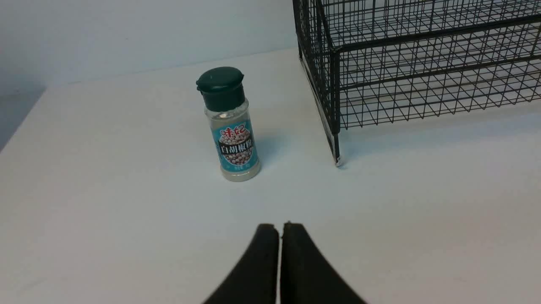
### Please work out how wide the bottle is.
3.6 centimetres

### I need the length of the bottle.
10.6 centimetres

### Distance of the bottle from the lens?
32.1 centimetres

